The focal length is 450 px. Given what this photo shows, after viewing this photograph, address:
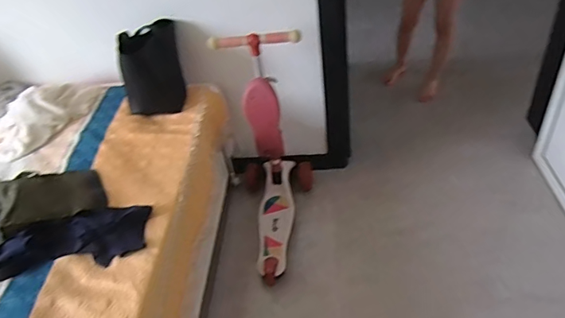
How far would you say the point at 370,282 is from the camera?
143.7 cm

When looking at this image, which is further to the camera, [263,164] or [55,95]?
[263,164]

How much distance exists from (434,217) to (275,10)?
94.2 centimetres

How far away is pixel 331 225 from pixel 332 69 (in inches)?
22.53

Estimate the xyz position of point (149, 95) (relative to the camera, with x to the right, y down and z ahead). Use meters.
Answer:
(-0.424, -0.201, 1.445)

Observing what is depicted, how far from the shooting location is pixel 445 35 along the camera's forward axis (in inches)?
81.39

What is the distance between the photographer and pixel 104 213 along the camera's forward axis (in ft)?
3.839

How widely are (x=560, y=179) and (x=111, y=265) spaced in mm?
1501

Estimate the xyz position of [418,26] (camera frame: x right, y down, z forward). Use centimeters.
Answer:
(63.3, -61.8, 211.9)

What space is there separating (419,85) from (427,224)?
83.9 centimetres

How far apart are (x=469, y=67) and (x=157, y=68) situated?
1.437m

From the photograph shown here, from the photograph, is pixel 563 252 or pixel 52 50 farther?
pixel 52 50

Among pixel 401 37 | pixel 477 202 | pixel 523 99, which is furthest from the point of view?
pixel 401 37

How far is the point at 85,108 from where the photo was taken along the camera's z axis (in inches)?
60.35

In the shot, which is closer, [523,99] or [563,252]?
[563,252]

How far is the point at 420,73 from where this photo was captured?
221.0cm

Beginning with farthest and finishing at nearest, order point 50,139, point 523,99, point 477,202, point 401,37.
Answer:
1. point 401,37
2. point 523,99
3. point 477,202
4. point 50,139

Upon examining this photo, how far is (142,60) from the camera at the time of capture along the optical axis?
1.389 meters

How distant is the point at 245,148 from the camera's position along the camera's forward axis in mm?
1808

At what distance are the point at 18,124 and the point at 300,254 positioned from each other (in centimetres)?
100.6

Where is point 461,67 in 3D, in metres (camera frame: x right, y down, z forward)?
(0.831, -0.428, 2.113)

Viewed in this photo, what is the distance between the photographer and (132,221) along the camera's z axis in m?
1.149

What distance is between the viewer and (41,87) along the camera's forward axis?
150.3 cm
